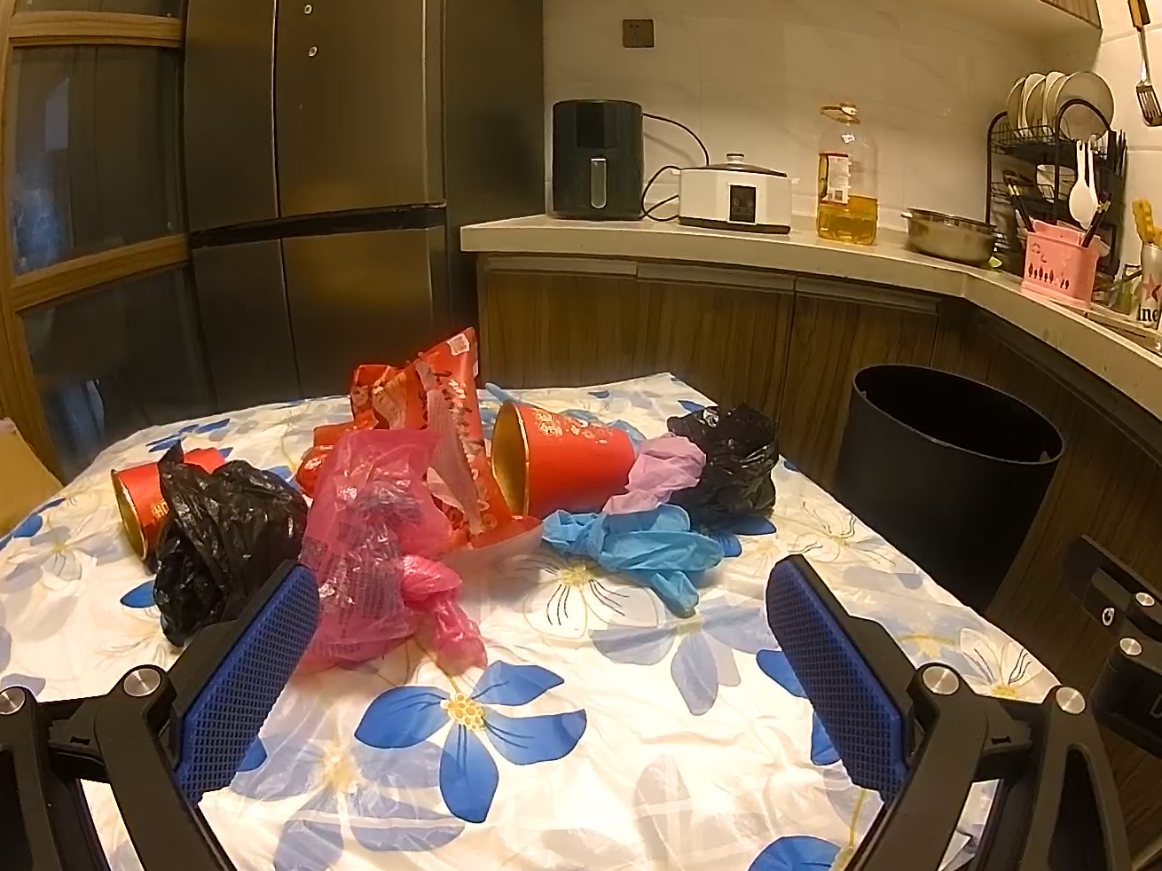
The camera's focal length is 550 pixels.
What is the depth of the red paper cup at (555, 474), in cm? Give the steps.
Real size ≈ 6.8 cm
Edges: (545, 515), (571, 417)
Size in pixels = sqrt((571 - 545)^2 + (515 - 417)^2) = 101 px
Distance = focal length * real size / size in pixels = 550 * 6.8 / 101 = 37.0 cm
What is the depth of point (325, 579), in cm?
21.5
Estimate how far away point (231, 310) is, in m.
1.129
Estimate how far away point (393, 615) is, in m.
0.225
